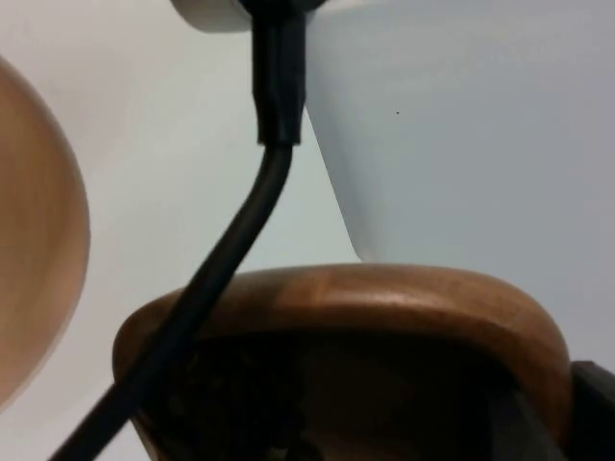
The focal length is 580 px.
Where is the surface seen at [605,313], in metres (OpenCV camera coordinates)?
(0.260, 0.058, 0.514)

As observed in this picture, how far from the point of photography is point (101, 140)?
40.9cm

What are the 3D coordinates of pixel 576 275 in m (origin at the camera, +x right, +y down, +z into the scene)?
(0.232, 0.024, 0.509)

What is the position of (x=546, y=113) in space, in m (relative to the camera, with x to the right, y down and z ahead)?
(0.182, -0.102, 0.449)

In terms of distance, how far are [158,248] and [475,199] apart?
281 millimetres

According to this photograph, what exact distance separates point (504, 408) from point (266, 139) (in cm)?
6.2

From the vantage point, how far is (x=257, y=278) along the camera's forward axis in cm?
10.7

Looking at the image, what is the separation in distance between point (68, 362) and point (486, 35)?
381mm

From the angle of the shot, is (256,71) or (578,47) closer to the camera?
(256,71)

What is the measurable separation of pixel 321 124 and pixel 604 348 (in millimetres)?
340

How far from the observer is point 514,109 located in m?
0.463

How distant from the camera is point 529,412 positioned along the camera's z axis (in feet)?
0.315

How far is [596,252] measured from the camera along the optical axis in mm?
487

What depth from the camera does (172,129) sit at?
455 millimetres

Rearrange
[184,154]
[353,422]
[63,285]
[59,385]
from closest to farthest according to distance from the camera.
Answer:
[353,422]
[63,285]
[59,385]
[184,154]

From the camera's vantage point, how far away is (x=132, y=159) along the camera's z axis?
42.7cm

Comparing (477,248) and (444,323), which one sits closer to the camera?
(444,323)

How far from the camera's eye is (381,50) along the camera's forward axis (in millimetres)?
509

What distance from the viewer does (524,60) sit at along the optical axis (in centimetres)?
43.9

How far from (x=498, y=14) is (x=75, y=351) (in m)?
0.382

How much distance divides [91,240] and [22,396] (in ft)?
0.354

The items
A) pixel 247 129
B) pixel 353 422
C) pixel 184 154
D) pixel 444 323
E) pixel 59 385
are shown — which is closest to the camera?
pixel 444 323

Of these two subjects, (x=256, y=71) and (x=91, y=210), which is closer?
(x=256, y=71)
